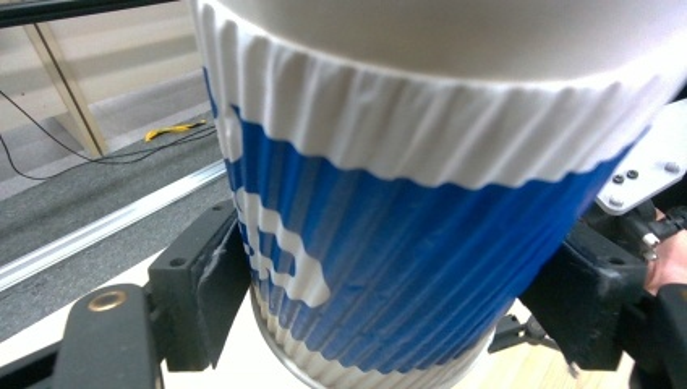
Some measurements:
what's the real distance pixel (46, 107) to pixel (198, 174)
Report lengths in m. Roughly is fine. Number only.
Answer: 0.57
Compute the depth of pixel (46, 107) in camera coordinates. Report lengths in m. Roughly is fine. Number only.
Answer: 1.28
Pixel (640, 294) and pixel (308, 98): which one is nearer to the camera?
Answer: pixel (308, 98)
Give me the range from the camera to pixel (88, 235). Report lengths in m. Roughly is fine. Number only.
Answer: 1.22
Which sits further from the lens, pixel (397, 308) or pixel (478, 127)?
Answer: pixel (397, 308)
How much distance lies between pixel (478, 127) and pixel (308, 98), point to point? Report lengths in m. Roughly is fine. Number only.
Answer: 0.02
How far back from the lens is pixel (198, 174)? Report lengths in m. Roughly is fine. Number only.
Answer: 1.48
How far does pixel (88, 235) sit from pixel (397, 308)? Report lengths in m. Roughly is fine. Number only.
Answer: 1.48
